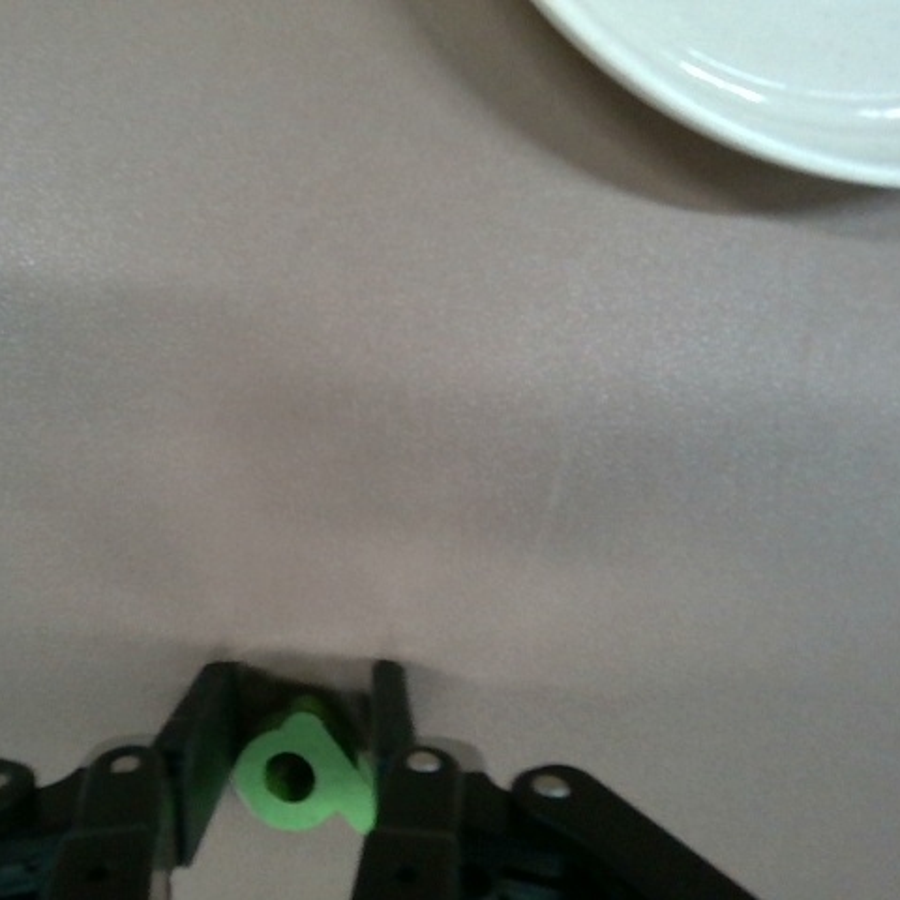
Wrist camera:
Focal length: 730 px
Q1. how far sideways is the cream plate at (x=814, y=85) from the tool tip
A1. 0.095 meters to the right, more or less.

